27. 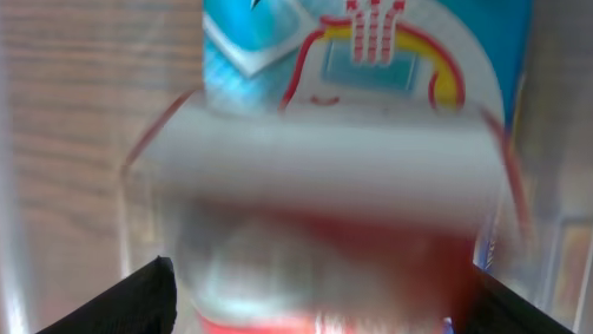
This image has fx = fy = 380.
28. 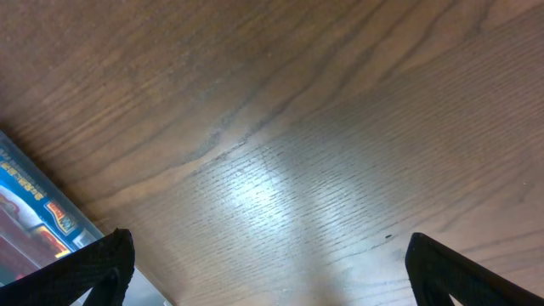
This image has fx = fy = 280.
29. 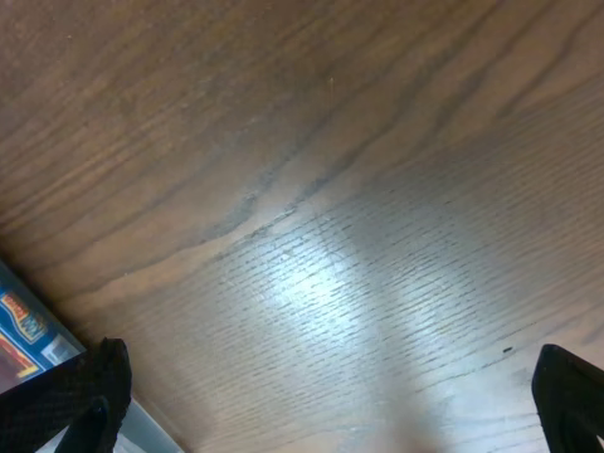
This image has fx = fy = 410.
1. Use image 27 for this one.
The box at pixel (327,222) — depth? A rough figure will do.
Around 10 cm.
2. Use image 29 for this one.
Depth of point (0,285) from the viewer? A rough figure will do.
Around 26 cm.
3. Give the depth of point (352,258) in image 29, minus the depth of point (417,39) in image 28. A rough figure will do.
5 cm.
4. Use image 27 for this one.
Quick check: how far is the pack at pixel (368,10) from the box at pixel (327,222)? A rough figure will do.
Around 7 cm.
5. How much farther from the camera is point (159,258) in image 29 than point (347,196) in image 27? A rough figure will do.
16 cm.
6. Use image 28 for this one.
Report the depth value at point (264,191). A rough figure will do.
Around 26 cm.
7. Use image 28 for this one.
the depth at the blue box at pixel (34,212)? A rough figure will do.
Around 24 cm.
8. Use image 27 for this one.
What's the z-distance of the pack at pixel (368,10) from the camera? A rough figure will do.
Around 12 cm.
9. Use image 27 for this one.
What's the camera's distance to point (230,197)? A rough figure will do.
Around 11 cm.
